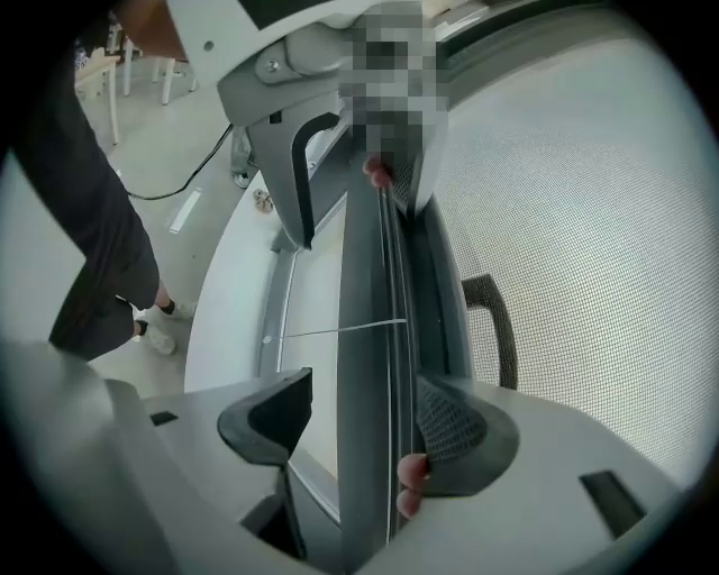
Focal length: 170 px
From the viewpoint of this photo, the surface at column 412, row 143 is 3.6 inches away.
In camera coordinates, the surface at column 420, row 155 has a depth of 3.6 inches.
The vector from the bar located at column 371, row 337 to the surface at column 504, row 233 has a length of 6.9 inches.
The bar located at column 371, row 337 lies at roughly 6.0 inches from the camera.
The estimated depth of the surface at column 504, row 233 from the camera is 5.6 inches.
